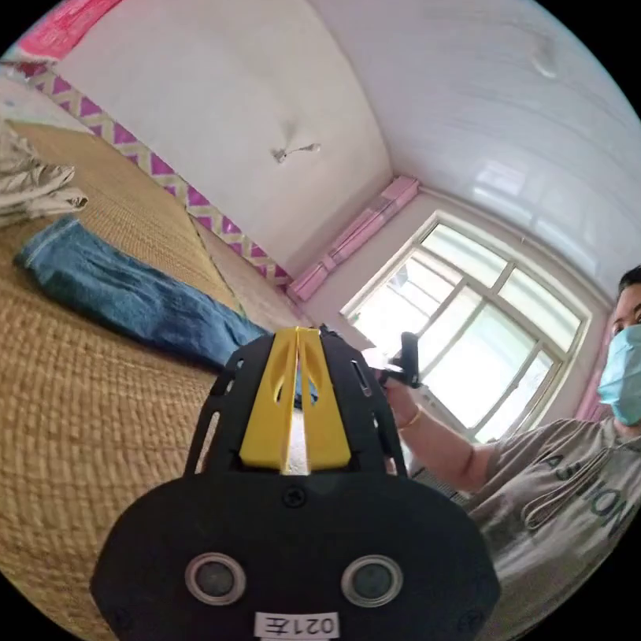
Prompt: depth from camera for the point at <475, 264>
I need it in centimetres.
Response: Close to 253.3 centimetres.

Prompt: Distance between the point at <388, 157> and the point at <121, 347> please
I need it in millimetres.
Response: Estimated: 4052 millimetres.

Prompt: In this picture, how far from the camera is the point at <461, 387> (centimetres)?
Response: About 212.2 centimetres.

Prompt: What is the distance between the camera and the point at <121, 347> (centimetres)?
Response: The camera is 21.1 centimetres from the point at <121, 347>.

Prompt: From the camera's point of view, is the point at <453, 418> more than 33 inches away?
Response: Yes

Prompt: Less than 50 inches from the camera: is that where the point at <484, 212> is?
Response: No

